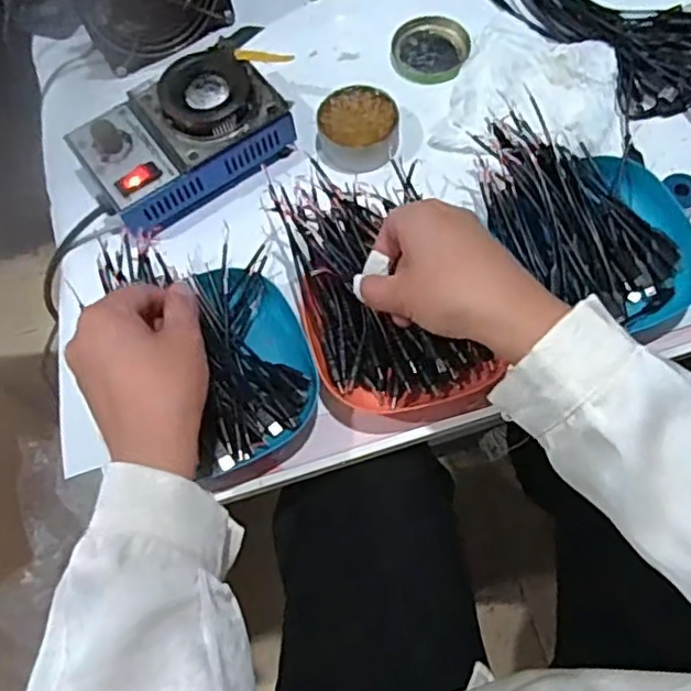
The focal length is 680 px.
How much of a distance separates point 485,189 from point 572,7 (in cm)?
22.4

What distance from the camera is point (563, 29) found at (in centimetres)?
57.1

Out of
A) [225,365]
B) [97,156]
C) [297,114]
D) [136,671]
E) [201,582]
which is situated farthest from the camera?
[297,114]

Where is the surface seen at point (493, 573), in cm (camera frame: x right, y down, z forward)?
(20.0, 30.6, 89.2)

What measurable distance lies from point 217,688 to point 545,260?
336 mm

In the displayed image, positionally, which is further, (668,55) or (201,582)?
(668,55)

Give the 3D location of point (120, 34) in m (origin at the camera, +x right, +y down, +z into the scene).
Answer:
(-0.183, -0.255, 0.577)

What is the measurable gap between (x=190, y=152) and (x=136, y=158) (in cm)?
4.1

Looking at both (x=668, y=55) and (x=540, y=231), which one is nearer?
(x=540, y=231)

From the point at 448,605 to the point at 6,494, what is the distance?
55.7 centimetres

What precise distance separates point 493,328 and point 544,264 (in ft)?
0.520

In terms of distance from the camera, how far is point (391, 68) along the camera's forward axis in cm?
57.9

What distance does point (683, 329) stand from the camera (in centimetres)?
46.7

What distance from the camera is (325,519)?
0.479 meters

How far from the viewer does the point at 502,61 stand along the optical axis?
1.852ft

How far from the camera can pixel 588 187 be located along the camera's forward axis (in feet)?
1.564

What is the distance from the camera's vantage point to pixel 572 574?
523mm

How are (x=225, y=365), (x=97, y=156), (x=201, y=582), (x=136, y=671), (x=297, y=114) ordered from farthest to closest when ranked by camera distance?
(x=297, y=114) > (x=97, y=156) > (x=225, y=365) > (x=201, y=582) > (x=136, y=671)

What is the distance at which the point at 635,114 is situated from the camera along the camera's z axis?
0.538m

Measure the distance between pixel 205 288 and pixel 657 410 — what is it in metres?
0.304

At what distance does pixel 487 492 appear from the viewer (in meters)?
0.920

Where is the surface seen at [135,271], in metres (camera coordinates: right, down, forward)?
(-0.144, -0.051, 0.485)

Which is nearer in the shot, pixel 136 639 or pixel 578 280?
pixel 136 639
